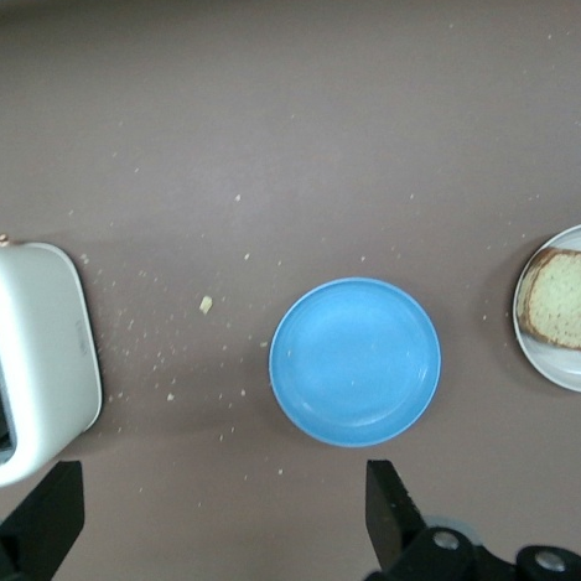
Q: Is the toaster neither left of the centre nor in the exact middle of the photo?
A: No.
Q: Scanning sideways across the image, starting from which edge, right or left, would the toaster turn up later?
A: Right.
